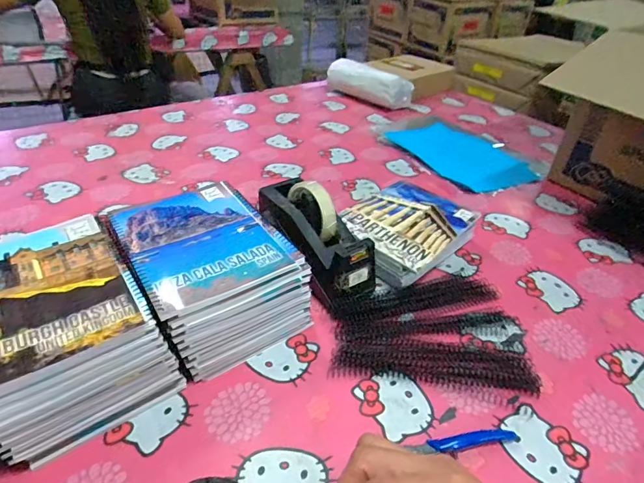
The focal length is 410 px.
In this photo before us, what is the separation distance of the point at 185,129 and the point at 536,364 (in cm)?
86.7

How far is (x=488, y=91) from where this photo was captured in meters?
2.220

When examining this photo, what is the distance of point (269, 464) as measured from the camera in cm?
38.8

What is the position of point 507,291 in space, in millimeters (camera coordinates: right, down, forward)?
(264, 71, 581)

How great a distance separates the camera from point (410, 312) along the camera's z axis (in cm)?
54.6

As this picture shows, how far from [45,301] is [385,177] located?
25.35 inches

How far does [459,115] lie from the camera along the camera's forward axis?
3.912ft

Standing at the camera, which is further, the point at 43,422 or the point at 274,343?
the point at 274,343

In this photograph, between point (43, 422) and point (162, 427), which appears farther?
point (162, 427)

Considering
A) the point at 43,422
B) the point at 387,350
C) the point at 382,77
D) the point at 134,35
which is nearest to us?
the point at 43,422

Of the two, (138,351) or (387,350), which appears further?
(387,350)

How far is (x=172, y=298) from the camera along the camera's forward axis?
0.388 m

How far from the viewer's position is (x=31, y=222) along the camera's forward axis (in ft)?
2.133

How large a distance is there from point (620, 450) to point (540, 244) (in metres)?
0.337

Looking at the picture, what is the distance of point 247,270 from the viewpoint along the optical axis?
0.431 metres

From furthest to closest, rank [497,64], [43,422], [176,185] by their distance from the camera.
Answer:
[497,64] → [176,185] → [43,422]

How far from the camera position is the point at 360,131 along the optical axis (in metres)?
1.017

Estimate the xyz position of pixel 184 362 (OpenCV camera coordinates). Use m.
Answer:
(-0.145, 0.127, 0.429)

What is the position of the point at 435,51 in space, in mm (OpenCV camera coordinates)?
(669, -1122, 2402)

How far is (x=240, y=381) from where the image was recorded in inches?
17.97

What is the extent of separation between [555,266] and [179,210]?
1.834ft

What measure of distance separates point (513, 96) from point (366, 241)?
6.288 ft

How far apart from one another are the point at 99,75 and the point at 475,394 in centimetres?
171.0
